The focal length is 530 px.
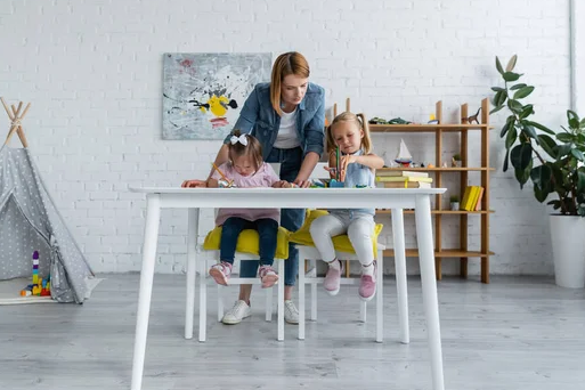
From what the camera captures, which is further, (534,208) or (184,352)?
(534,208)

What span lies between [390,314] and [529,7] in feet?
8.97

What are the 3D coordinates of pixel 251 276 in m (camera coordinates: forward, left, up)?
(2.54, 0.20, -0.39)

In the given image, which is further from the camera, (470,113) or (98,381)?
(470,113)

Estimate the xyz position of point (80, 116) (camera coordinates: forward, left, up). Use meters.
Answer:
(4.14, 1.66, 0.61)

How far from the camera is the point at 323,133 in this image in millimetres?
2473

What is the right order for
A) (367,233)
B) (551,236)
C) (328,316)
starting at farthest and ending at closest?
(551,236)
(328,316)
(367,233)

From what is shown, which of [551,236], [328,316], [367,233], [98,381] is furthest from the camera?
[551,236]

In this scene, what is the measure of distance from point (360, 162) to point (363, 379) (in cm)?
86

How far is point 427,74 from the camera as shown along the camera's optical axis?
4.08 metres

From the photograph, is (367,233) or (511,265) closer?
(367,233)

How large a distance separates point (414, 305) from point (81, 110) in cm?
289

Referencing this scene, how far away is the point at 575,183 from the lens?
362cm

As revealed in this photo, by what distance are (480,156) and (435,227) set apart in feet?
2.15

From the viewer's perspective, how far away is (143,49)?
13.5ft

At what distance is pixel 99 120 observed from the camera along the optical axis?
4.14 metres

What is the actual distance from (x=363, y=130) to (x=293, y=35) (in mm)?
1996

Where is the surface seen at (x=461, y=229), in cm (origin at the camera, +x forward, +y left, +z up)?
(407, -129, -26)

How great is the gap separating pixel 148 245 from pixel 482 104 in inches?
117

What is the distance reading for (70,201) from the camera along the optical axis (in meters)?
4.14

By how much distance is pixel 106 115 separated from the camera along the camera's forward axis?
13.6 feet

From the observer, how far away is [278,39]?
409cm

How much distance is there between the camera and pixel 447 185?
416 cm
